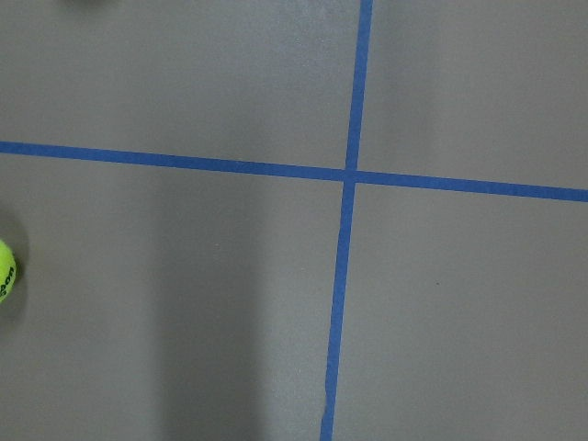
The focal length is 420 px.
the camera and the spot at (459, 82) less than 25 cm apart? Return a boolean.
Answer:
False
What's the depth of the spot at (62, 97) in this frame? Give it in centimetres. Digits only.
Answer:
36.3
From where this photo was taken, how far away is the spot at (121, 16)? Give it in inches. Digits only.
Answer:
14.2
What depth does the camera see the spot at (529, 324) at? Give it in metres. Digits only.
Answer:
0.360
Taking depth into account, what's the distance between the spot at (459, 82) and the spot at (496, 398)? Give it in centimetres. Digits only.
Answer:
27.1
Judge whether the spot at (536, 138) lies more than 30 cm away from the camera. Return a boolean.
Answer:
True
